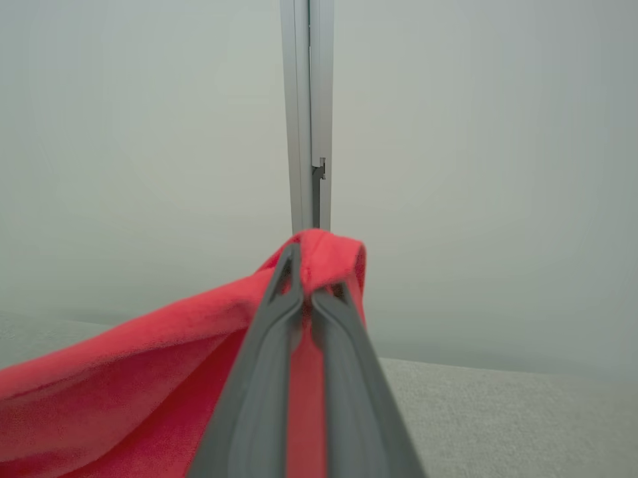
How far away does the grey vertical post at [307, 113] sit from the point where this was shot, in centimeters? Round it. Just the number. 46
Give me the range from the camera to the point at [622, 255]. Report lengths in centimeters. Round it. Just the number. 47
In this photo, does the point at [234, 125] lie less than 37 centimetres from the point the shot was taken from? (Y/N) N
In this image, is the point at [381, 140] over 63 centimetres away from the camera? (Y/N) N
What's the depth to the point at [575, 242], in centimeters? Round it. Just the number. 48
Looking at this photo, what's the depth of the point at [422, 90], in centimeters? Round it. Just the number. 42
